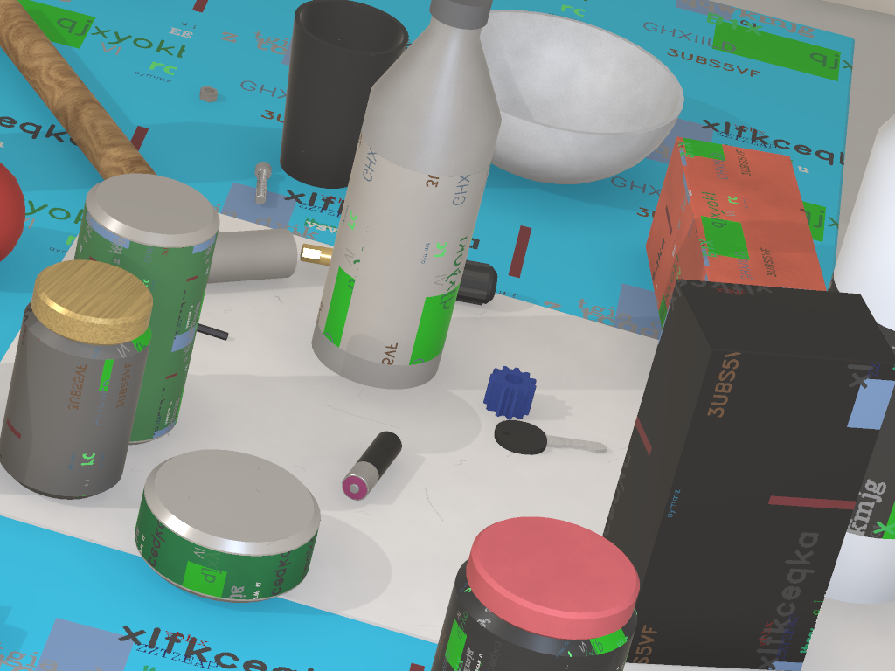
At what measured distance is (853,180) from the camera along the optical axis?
4194 millimetres

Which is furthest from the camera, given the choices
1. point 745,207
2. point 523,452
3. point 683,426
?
point 745,207

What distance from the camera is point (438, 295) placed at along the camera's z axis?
194.4cm

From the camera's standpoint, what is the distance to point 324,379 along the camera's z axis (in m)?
1.96

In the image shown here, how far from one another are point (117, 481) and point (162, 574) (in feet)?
0.24

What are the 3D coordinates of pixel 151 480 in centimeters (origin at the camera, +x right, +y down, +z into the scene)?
(-14.0, 6.8, 178.0)

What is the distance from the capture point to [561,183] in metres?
2.19

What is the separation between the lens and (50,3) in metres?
2.27

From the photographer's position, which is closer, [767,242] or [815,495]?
[815,495]

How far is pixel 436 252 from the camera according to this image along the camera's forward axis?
6.319 ft

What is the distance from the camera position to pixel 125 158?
6.771ft

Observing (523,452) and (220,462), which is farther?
(523,452)

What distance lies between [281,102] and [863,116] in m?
2.20

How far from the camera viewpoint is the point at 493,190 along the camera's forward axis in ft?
7.17

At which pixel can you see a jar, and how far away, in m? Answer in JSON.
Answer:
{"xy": [539, 601], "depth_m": 1.644}

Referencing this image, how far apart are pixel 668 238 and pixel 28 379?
462 mm

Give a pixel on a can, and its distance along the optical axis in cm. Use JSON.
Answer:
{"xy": [227, 526], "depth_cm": 175.8}

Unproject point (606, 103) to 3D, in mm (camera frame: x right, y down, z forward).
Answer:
(95, -140, 2265)

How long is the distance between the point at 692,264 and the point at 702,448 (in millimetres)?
309
